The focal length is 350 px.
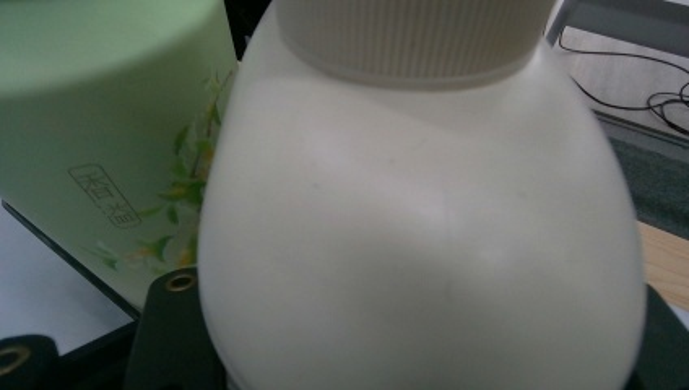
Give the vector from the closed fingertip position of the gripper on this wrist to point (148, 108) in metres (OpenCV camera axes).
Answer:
(-0.053, -0.026, -0.032)

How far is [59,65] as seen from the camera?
67 mm

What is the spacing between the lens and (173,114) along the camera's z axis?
86 mm

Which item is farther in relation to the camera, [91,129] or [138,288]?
[138,288]

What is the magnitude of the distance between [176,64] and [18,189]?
0.05 meters

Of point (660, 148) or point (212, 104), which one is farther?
point (660, 148)

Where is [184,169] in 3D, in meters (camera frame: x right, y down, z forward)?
(-0.044, -0.007, 0.097)

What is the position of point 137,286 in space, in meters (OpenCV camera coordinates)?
(-0.074, 0.033, 0.126)

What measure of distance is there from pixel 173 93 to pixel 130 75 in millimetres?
11

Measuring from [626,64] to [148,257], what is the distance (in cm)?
197.6

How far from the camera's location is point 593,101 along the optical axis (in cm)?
134.6

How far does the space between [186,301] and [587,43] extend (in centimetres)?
202.6

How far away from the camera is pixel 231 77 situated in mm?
100

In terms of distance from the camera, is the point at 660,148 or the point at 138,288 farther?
the point at 660,148

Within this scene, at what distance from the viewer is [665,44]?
1146mm

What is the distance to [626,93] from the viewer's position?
1379 mm

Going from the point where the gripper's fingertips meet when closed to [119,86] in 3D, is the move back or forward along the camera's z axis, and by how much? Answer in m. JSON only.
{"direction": "back", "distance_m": 0.039}

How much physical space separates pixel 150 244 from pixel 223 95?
2.04 inches

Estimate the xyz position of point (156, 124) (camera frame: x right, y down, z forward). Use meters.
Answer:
(-0.045, -0.017, 0.084)

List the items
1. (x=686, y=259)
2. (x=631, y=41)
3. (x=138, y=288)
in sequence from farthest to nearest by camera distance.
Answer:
(x=631, y=41), (x=686, y=259), (x=138, y=288)

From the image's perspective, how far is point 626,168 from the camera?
1150 mm

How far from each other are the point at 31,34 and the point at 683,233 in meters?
1.40

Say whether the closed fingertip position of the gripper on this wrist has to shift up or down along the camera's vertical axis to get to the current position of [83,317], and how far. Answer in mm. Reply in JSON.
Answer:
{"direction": "down", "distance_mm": 71}

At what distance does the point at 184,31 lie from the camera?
0.08 metres

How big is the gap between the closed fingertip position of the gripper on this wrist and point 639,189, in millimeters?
1347

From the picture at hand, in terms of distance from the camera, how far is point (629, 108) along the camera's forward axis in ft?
4.34

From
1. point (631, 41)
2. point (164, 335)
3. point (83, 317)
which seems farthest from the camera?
point (631, 41)
